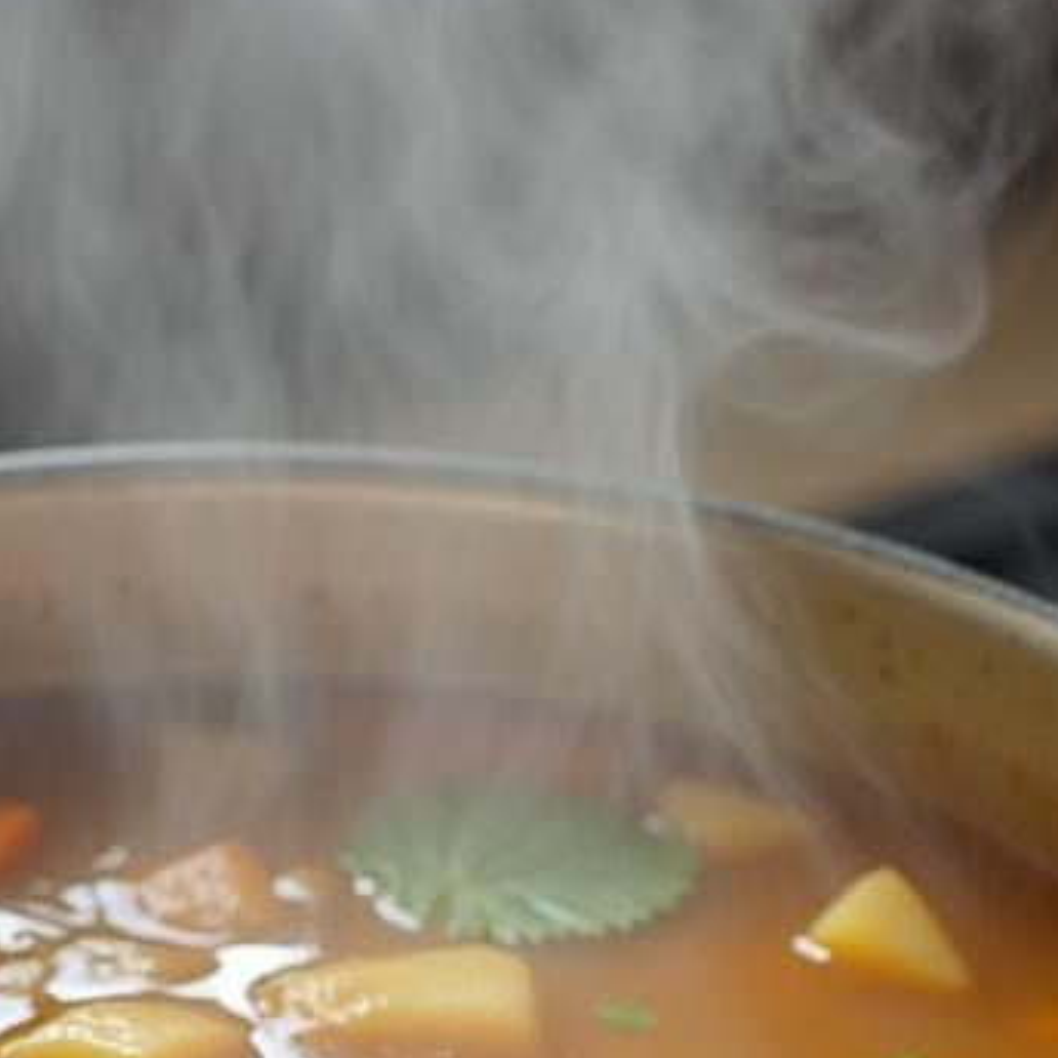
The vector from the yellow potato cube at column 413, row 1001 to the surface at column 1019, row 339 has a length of 34.1cm.
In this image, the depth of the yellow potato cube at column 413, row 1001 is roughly 70.1cm.
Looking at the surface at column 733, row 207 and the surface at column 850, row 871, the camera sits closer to the surface at column 850, row 871.
